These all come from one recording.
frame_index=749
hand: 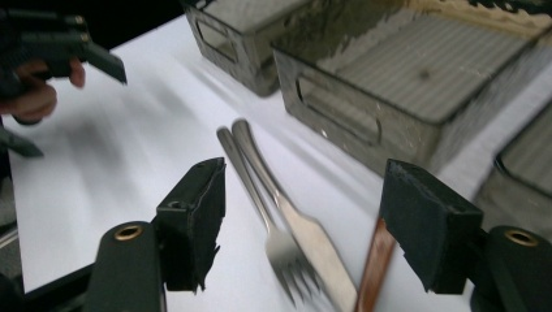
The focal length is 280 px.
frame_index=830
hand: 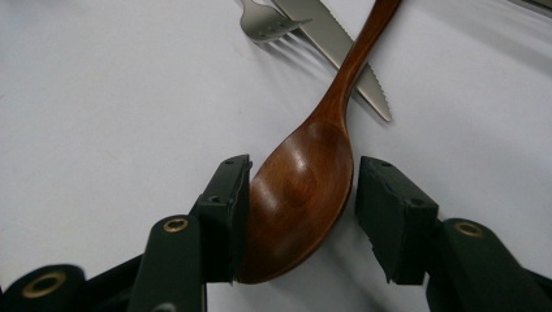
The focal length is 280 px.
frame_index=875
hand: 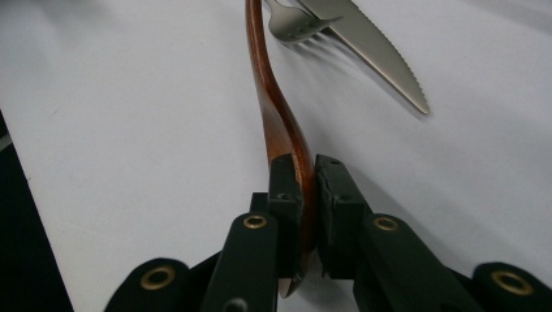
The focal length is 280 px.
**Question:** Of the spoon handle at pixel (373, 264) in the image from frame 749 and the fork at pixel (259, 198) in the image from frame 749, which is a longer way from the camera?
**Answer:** the fork

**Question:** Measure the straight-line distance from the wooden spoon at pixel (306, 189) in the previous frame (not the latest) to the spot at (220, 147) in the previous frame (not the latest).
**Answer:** about 2.2 inches

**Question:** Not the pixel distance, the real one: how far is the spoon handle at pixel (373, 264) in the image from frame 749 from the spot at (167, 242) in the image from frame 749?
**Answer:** about 5.9 inches

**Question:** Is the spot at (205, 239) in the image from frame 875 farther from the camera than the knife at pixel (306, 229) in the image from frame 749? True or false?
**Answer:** false

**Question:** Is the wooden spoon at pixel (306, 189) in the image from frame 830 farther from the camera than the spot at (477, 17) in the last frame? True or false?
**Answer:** false

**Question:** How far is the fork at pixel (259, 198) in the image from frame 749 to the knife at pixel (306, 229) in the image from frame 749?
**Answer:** about 1.9 inches

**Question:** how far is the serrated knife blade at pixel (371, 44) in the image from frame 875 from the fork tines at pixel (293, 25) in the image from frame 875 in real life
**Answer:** about 1.8 inches

